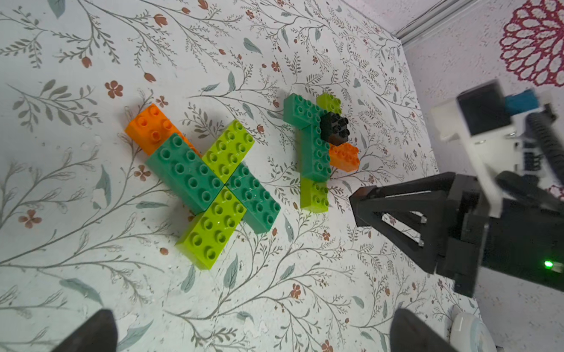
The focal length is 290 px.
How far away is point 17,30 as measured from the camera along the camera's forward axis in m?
0.212

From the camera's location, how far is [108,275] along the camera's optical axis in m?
0.218

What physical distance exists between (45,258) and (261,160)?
0.226m

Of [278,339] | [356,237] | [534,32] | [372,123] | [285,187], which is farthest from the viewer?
[534,32]

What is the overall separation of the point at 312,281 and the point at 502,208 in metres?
0.201

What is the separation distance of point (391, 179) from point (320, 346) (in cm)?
33.0

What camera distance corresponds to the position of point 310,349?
329 mm

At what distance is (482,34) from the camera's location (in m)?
0.737

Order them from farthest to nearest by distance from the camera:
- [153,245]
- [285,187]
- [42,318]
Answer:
[285,187], [153,245], [42,318]

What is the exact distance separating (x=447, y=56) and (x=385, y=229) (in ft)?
2.268

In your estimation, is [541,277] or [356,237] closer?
[541,277]

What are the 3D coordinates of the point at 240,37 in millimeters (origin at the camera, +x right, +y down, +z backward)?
(-59, -181, -385)

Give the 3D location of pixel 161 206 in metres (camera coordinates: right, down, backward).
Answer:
(-0.112, 0.026, -0.258)

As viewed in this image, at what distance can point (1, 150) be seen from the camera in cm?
19.0

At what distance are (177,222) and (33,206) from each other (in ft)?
0.357

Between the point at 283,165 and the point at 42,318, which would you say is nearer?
the point at 42,318

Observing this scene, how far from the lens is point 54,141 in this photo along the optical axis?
0.700 feet

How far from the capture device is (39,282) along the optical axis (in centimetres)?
18.9

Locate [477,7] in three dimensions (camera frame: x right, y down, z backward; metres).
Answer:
(0.487, -0.397, -0.745)

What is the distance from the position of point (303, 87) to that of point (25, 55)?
0.342 metres

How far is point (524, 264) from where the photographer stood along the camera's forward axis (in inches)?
9.24

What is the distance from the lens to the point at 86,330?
0.079m

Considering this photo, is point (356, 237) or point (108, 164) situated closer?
point (108, 164)
